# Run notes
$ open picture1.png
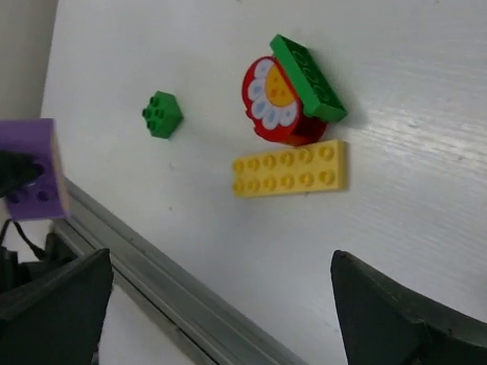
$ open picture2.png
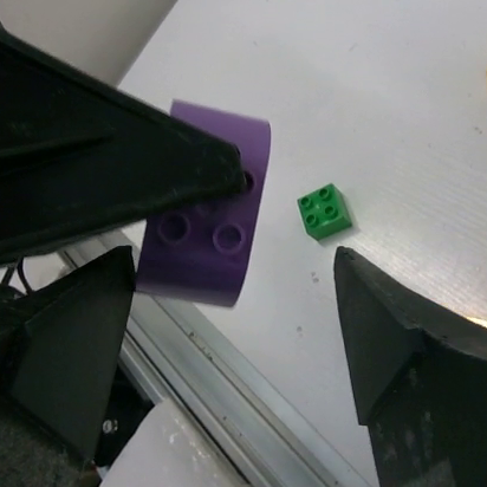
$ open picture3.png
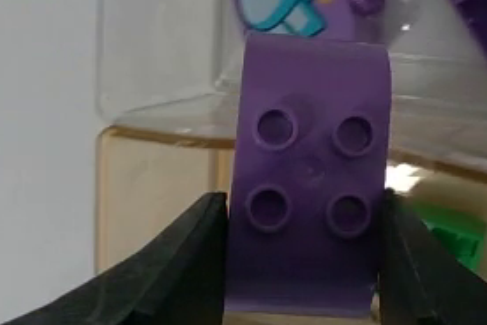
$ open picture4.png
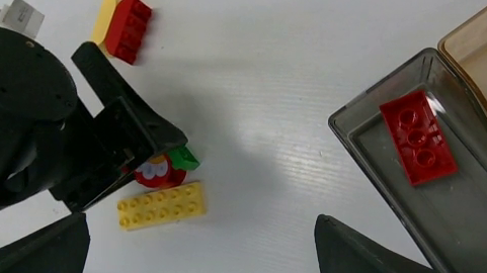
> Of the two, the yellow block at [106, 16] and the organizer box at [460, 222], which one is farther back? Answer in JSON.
{"result": "yellow block"}
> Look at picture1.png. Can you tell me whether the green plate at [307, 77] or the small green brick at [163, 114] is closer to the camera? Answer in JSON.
{"result": "green plate"}
